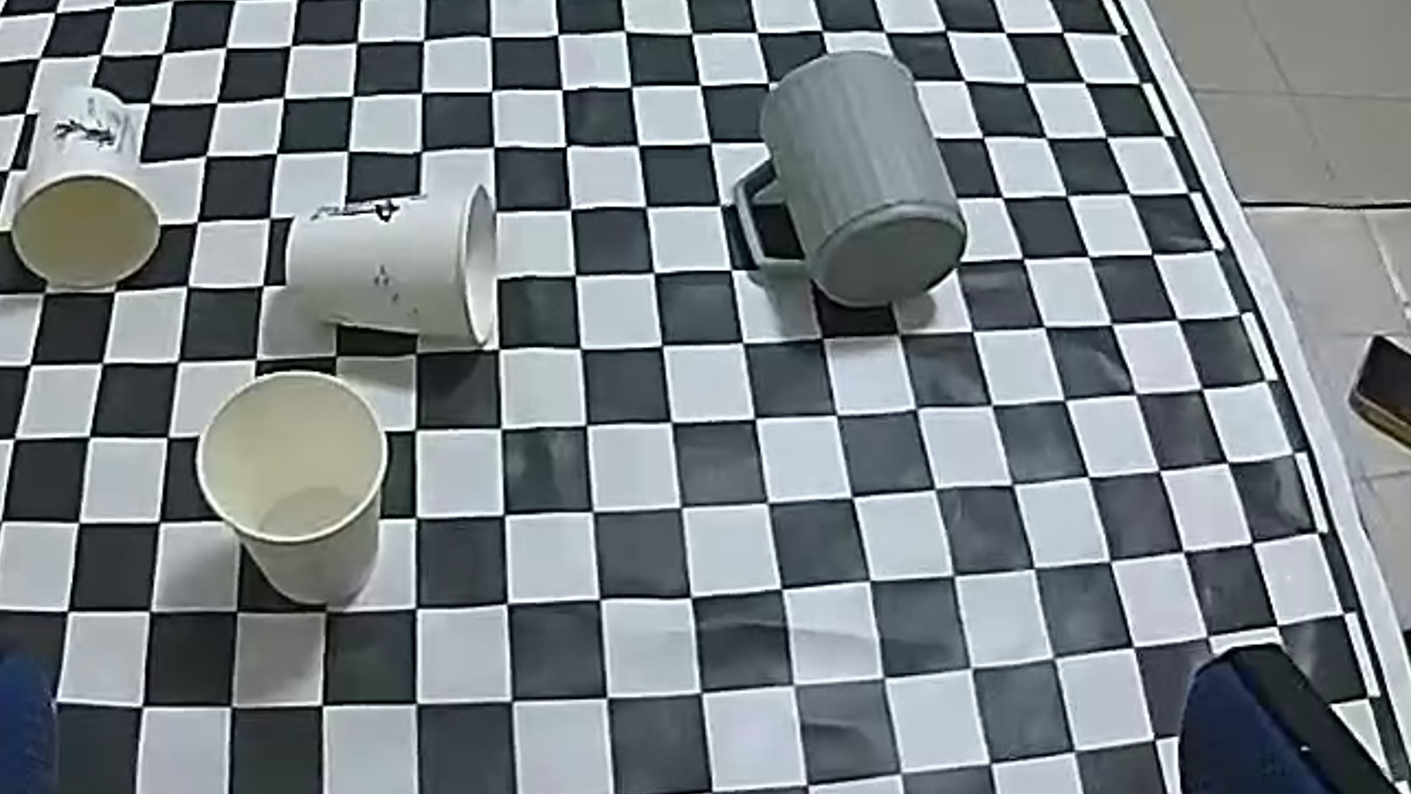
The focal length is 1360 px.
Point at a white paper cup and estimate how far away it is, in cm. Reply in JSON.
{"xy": [289, 462], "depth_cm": 50.4}
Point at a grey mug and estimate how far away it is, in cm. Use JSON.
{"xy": [862, 185], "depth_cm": 61.0}
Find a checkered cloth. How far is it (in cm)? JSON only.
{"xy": [728, 770], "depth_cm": 50.8}
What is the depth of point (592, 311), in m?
0.65
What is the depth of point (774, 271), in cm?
66.4
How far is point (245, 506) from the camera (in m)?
0.49
